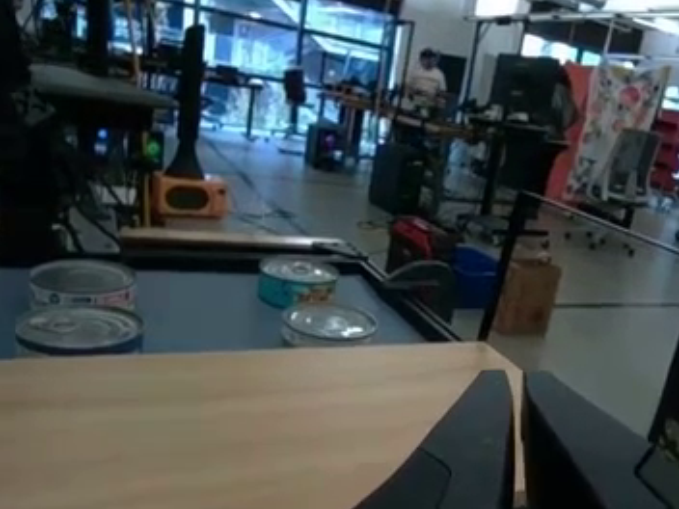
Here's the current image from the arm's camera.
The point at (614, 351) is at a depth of 2.8 meters.
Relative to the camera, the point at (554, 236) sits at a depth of 4.9 meters.
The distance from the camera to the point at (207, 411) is 0.4 meters.
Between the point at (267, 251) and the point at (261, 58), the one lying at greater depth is the point at (261, 58).
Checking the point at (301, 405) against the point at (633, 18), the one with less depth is the point at (301, 405).
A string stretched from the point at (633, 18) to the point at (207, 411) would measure 5.1 meters.
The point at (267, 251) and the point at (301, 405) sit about 0.5 meters from each other.
